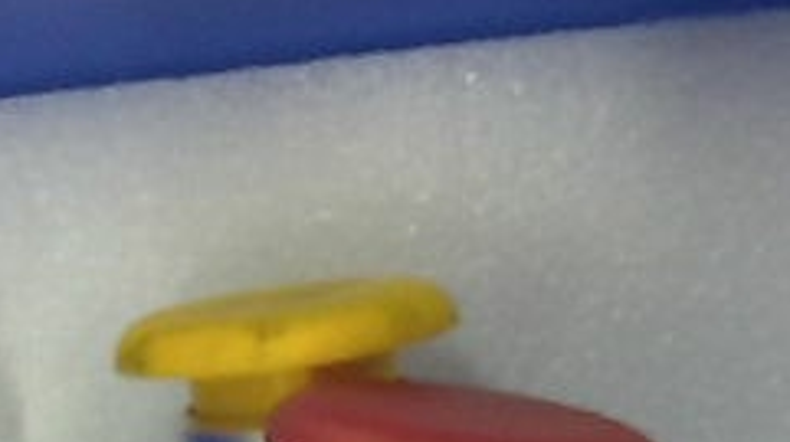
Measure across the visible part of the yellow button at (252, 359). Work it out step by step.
Physical size ~ 3.2 cm
Opposite edges: (141, 376), (439, 331)
Apparent size = sqrt((439 - 141)**2 + (376 - 331)**2) = 301 px
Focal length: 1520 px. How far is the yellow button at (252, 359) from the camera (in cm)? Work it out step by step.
Distance = focal length * physical size / apparent size = 1520 * 3.2 / 301 = 16.2 cm
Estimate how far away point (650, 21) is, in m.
0.186
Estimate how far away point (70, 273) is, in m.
0.192
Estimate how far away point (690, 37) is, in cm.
18.6
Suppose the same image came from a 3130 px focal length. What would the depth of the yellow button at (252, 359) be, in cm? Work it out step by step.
Distance = focal length * physical size / apparent size = 3130 * 3.2 / 301 = 33.3 cm
